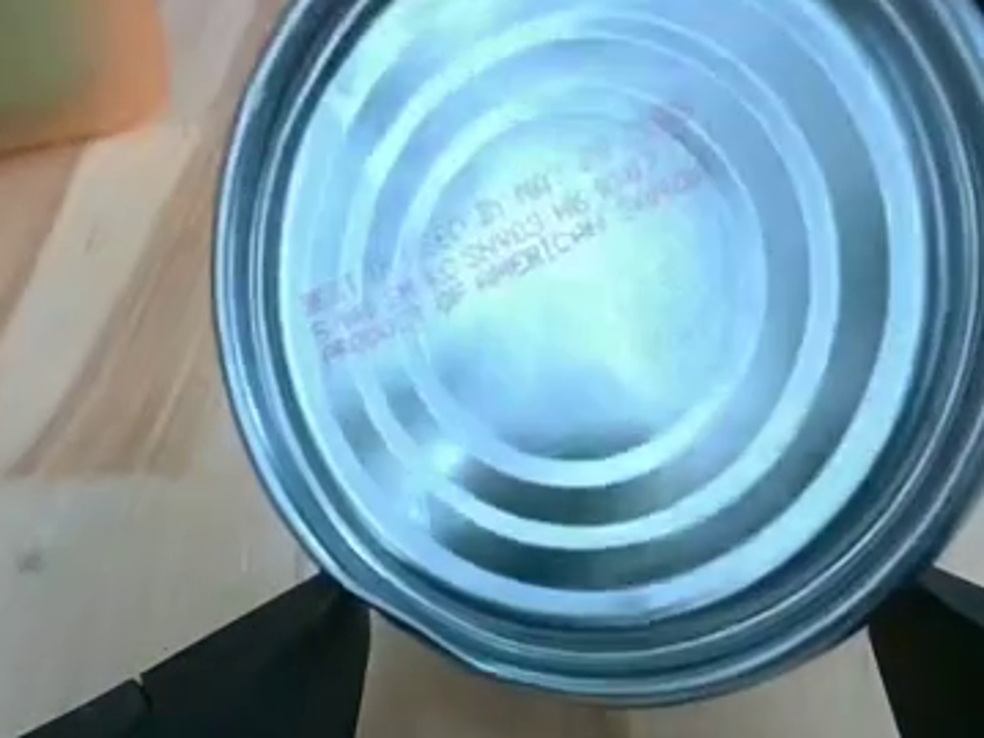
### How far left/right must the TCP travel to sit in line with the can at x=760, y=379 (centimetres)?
1.2 centimetres to the right.

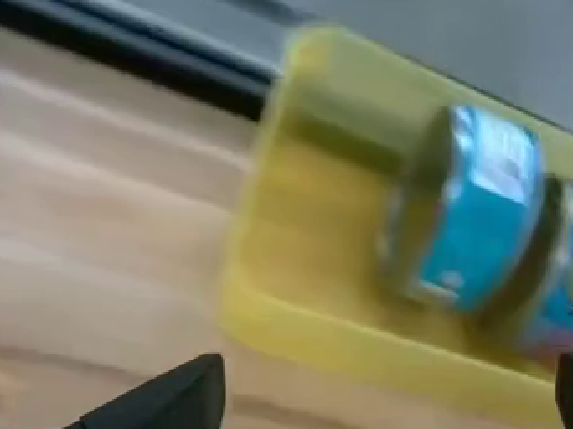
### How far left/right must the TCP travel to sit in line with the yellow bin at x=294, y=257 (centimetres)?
3.4 centimetres to the left.

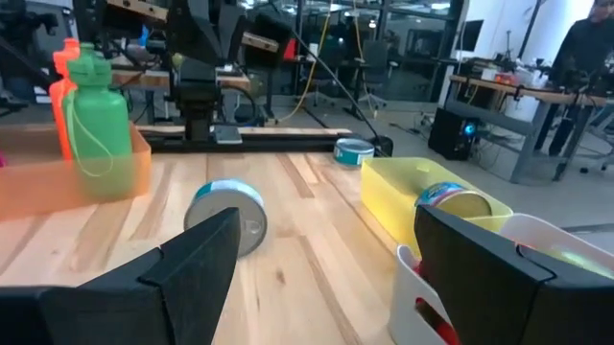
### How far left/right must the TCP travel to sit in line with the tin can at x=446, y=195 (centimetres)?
15.5 centimetres to the right.

